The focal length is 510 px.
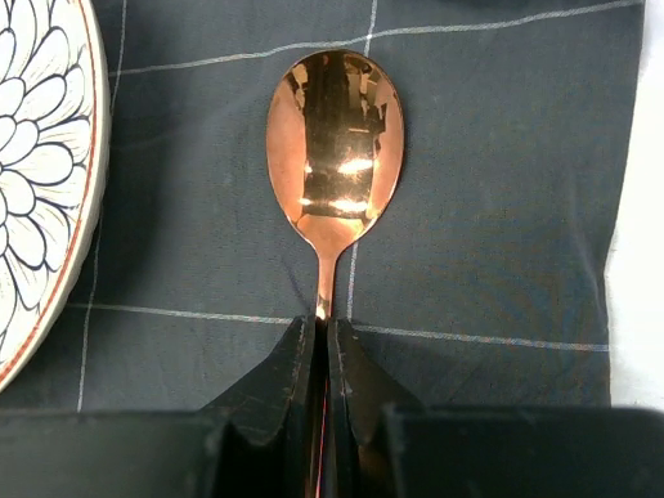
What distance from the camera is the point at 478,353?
0.438 ft

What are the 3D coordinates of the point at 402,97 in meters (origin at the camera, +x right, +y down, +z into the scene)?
(0.020, -0.044, 0.148)

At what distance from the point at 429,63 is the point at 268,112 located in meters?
0.052

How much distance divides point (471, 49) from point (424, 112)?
22 millimetres

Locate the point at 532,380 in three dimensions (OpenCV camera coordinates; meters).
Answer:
(0.051, 0.033, 0.128)

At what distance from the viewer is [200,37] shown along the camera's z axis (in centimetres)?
17.5

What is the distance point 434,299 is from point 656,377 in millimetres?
57

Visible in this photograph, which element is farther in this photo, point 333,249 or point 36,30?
point 36,30

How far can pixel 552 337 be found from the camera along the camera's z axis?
12.8 cm

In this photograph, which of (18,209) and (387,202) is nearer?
(387,202)

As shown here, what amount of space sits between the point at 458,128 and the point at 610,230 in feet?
0.155

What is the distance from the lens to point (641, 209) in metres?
0.129

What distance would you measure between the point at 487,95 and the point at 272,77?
0.067m

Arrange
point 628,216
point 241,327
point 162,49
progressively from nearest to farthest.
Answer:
point 628,216, point 241,327, point 162,49

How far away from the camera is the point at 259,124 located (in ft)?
0.536

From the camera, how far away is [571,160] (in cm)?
13.0

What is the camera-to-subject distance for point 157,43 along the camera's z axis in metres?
0.181

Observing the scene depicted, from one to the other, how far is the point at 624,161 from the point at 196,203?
125 millimetres

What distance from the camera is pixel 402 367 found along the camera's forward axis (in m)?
0.140

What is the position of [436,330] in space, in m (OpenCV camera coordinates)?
(0.028, 0.022, 0.138)

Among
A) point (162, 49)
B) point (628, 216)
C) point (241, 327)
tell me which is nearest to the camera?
point (628, 216)

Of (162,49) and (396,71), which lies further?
(162,49)

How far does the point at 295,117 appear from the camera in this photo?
0.497ft
